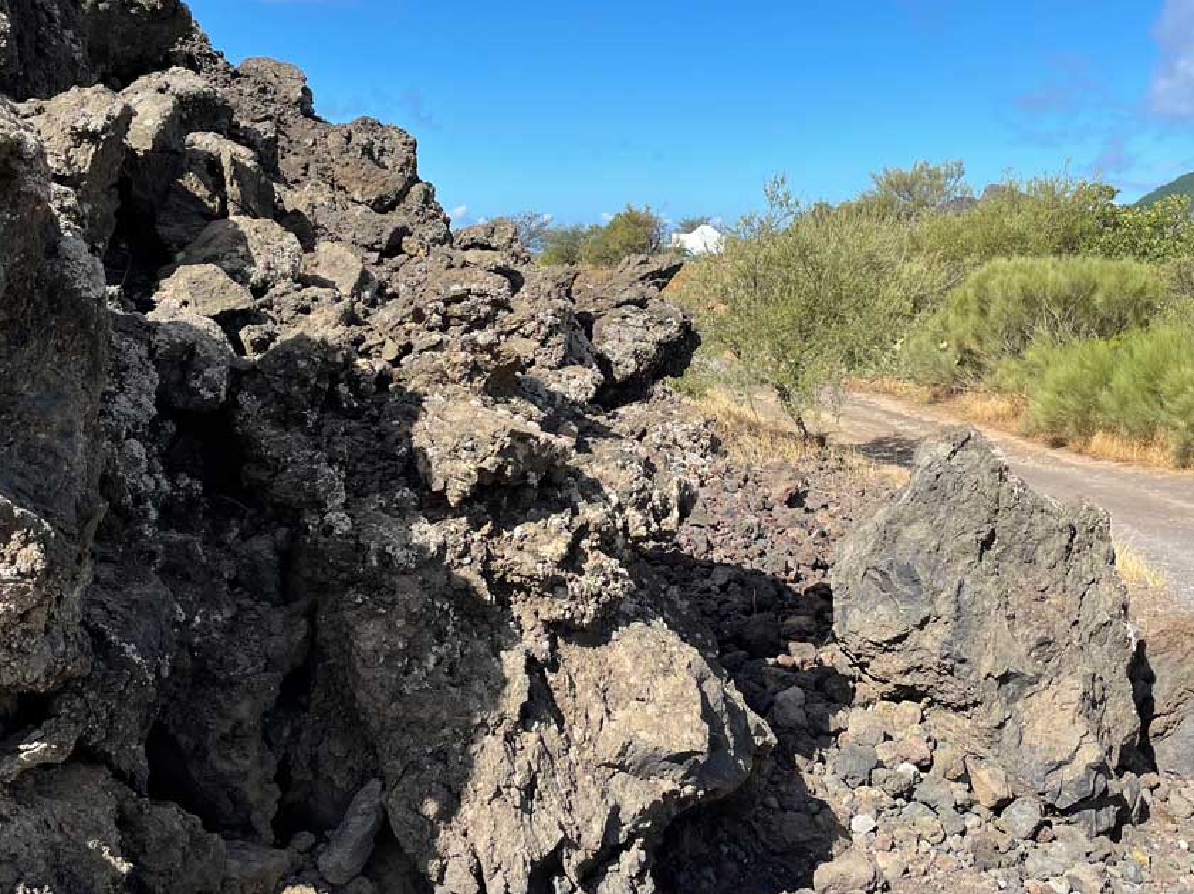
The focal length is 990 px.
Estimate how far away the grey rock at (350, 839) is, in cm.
316.4
